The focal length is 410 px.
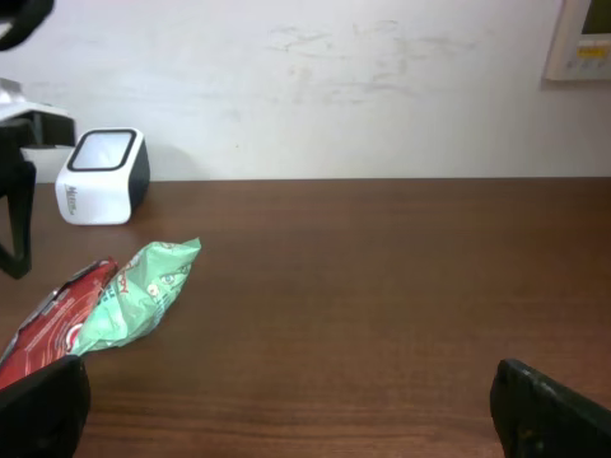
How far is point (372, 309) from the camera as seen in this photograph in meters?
0.374

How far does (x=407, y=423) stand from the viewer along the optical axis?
10.82 inches

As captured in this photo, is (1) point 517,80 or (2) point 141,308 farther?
(1) point 517,80

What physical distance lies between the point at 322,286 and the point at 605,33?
1.609 feet

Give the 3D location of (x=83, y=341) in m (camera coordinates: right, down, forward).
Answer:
(-0.166, 0.084, 0.300)

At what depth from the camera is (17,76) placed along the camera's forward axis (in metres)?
0.553

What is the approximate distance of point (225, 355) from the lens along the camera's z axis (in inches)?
12.80

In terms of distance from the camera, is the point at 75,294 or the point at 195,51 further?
the point at 195,51

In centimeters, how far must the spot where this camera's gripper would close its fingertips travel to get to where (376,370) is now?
23.7

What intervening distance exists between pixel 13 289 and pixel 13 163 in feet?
0.681

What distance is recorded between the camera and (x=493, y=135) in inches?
24.02

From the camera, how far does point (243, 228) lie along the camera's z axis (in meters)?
0.503

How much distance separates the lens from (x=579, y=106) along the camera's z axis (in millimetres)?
592

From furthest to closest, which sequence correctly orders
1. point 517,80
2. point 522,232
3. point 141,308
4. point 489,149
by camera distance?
point 489,149 > point 517,80 > point 522,232 > point 141,308

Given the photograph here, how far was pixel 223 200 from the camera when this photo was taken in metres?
0.572

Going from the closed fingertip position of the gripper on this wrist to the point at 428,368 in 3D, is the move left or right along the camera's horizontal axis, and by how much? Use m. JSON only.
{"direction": "right", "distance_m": 0.097}

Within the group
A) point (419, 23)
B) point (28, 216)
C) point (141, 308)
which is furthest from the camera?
point (419, 23)

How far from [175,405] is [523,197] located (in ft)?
1.698

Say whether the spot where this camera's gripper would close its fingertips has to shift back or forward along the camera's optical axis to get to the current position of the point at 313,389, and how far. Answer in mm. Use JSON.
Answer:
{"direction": "forward", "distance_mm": 202}

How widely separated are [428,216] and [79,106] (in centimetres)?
50.7

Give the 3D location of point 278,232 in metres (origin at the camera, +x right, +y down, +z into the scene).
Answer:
(-0.033, 0.004, 0.494)

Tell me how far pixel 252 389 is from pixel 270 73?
42.2 centimetres

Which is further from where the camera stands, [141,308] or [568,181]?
[568,181]

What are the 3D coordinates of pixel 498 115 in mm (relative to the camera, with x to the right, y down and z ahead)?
(273, -162, 595)

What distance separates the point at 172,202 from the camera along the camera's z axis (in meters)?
0.565

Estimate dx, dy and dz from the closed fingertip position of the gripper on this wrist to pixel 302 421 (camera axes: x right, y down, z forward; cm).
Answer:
(0.2, 9.4, 18.0)

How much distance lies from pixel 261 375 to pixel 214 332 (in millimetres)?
63
